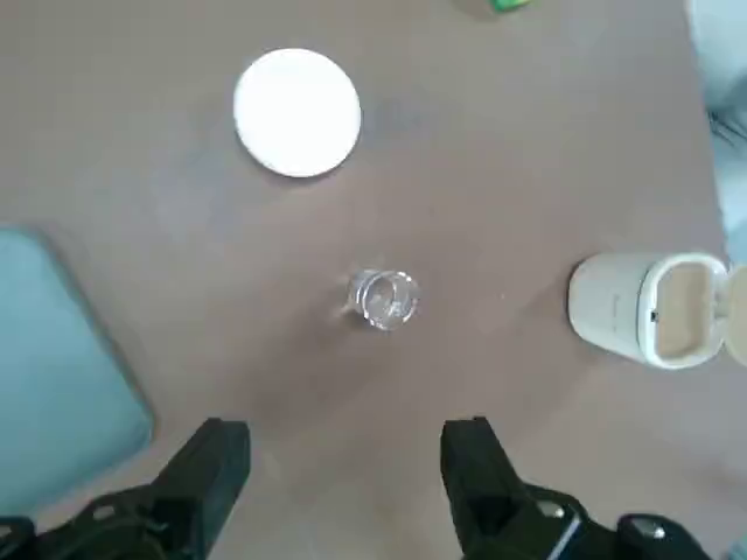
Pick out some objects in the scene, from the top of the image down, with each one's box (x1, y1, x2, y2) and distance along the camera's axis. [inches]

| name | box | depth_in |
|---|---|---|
| white round plate | [233, 49, 361, 177] | 17.9 |
| light blue cushion | [0, 229, 153, 514] | 17.0 |
| white plastic container | [568, 253, 747, 370] | 21.2 |

